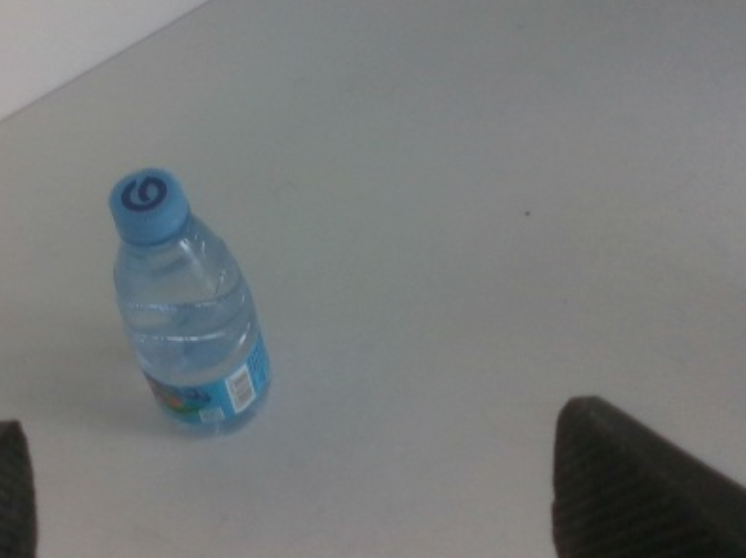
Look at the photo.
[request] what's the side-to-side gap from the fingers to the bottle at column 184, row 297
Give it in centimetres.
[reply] 4.3 cm to the left
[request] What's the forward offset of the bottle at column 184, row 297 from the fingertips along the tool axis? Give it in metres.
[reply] 0.242 m
